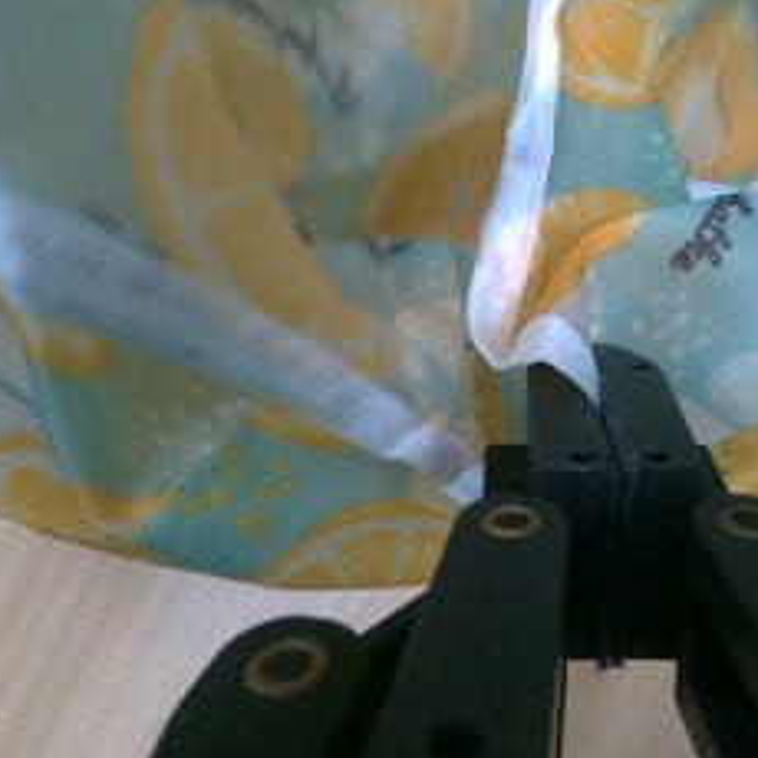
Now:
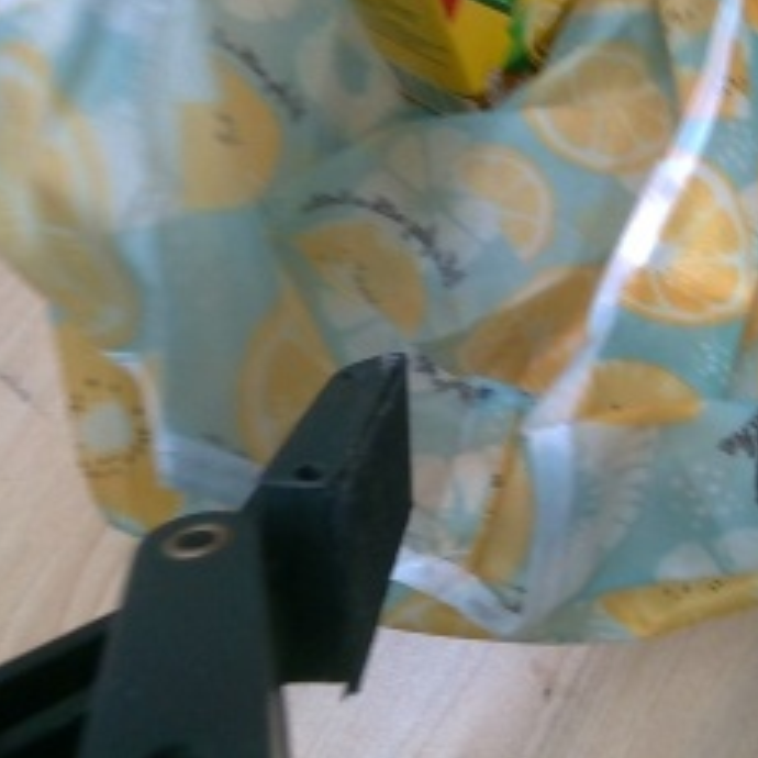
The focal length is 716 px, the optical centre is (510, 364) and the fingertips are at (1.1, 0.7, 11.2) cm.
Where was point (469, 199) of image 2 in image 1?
out of view
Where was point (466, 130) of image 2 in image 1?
out of view
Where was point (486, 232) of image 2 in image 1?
[387, 41]
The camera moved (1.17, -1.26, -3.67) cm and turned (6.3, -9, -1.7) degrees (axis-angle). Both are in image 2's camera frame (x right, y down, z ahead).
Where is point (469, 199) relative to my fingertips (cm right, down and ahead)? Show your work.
In image 1: out of view, so can't triangulate
Depth by eye ~ 19.3 cm
Right of the camera = (x - centre x) * depth / focal length = (469 - 510) * 19.3 / 716 = -1.1 cm
Down from the camera = (y - centre y) * depth / focal length = (199 - 364) * 19.3 / 716 = -4.4 cm
Offset = (right, down, depth) - fingertips = (-1.1, -4.4, 19.3) - (1.1, 0.7, 11.2) = (-2.2, -5.1, 8.1) cm
Between the fingers? no
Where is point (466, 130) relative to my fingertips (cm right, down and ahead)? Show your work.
In image 1: out of view, so can't triangulate
Depth by eye ~ 19.6 cm
Right of the camera = (x - centre x) * depth / focal length = (466 - 510) * 19.6 / 716 = -1.2 cm
Down from the camera = (y - centre y) * depth / focal length = (130 - 364) * 19.6 / 716 = -6.4 cm
Offset = (right, down, depth) - fingertips = (-1.2, -6.4, 19.6) - (1.1, 0.7, 11.2) = (-2.3, -7.1, 8.4) cm
Between the fingers? no
